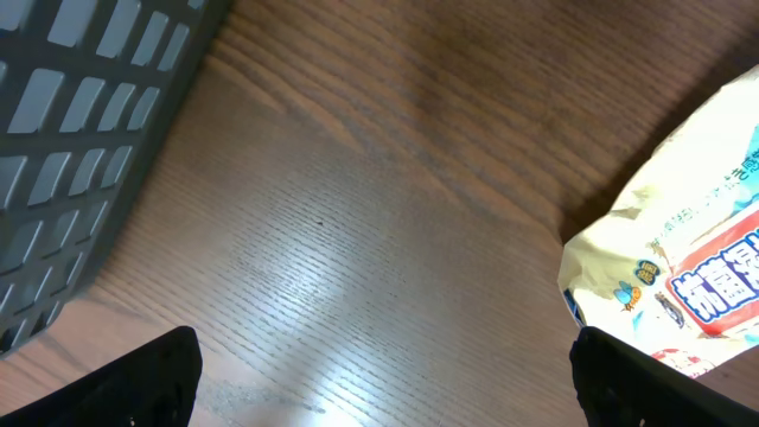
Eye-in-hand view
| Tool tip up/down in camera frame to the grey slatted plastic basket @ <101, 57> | up |
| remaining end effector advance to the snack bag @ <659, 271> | 111 mm |
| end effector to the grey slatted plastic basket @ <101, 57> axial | 94 mm |
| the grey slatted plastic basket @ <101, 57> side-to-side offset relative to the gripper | left by 112 mm |
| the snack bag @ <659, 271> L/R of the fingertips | right |
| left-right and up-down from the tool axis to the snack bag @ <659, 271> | right by 159 mm, down by 52 mm |
